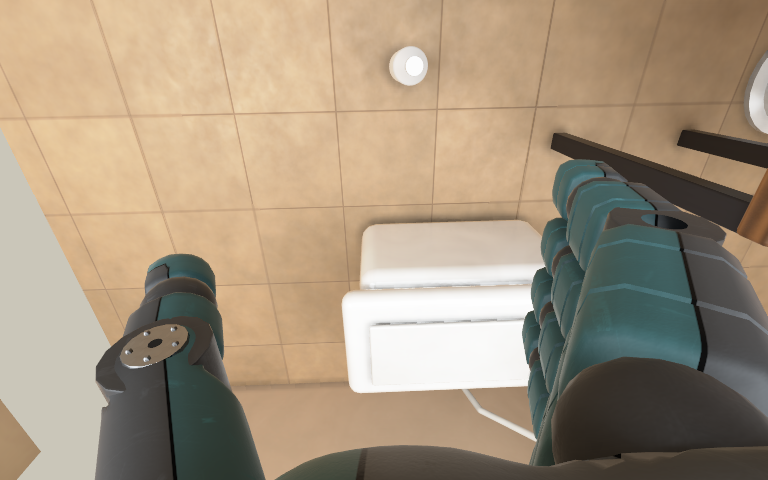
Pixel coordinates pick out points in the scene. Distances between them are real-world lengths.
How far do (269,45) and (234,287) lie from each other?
3.257 ft

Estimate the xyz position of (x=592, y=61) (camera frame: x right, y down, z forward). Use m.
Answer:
(0.714, -0.612, 1.167)

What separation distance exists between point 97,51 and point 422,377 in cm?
147.8

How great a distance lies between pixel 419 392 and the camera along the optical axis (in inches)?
69.16

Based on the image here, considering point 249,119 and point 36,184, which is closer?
point 249,119

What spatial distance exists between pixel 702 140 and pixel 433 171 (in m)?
0.943

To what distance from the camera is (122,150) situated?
1246mm

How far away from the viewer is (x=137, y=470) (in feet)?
0.238

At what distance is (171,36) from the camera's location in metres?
1.092

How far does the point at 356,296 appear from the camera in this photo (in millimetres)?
974

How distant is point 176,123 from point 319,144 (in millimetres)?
505

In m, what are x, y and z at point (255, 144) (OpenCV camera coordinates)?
(-0.473, -0.351, 1.253)

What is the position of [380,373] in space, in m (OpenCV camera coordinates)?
(-0.011, 0.412, 1.050)

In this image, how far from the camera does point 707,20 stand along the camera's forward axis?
1.124 meters

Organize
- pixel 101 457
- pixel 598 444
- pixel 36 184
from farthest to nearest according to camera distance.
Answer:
pixel 36 184, pixel 101 457, pixel 598 444

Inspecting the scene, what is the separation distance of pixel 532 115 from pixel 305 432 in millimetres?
1653

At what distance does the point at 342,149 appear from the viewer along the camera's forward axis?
4.174 feet

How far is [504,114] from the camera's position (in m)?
1.236

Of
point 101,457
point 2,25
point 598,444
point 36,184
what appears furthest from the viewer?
point 36,184

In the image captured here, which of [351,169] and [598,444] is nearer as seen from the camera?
[598,444]

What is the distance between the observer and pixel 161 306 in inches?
4.92

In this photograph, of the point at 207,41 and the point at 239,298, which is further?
the point at 239,298

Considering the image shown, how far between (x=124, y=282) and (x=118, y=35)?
38.65 inches
